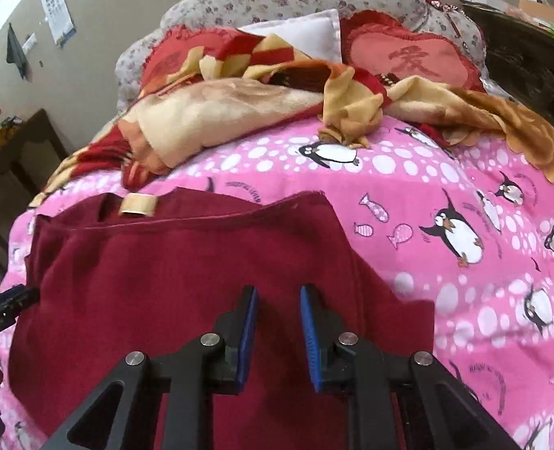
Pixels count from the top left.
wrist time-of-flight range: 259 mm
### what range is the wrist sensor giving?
259 mm

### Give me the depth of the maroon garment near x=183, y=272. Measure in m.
0.134 m

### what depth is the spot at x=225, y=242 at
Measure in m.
0.138 m

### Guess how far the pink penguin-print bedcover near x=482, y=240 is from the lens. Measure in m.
0.139 m

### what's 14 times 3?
42

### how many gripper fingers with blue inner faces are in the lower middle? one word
two

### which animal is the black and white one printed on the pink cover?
a penguin

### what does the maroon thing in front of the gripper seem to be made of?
soft fabric

